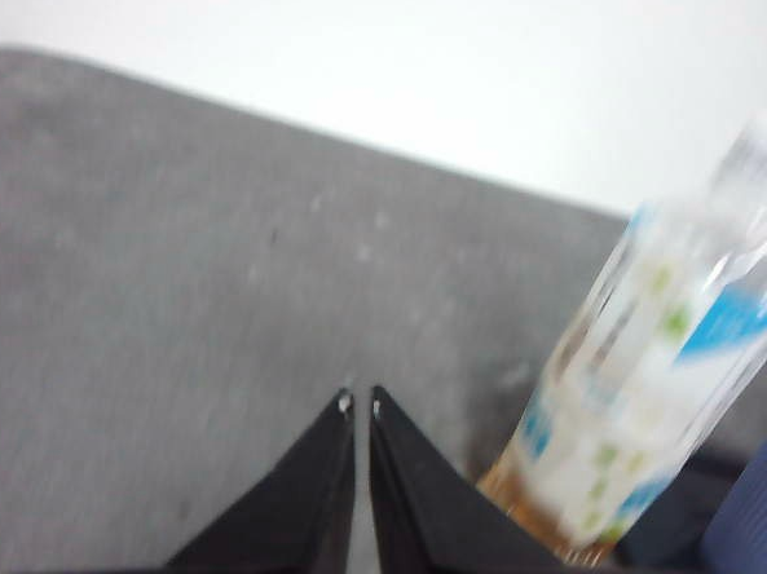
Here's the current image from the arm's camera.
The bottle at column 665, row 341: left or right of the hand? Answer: From what I can see, right.
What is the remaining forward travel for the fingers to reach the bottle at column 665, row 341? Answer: The bottle at column 665, row 341: 77 millimeters.
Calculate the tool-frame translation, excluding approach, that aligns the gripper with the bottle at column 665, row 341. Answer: It's 103 millimeters to the right and 25 millimeters down.
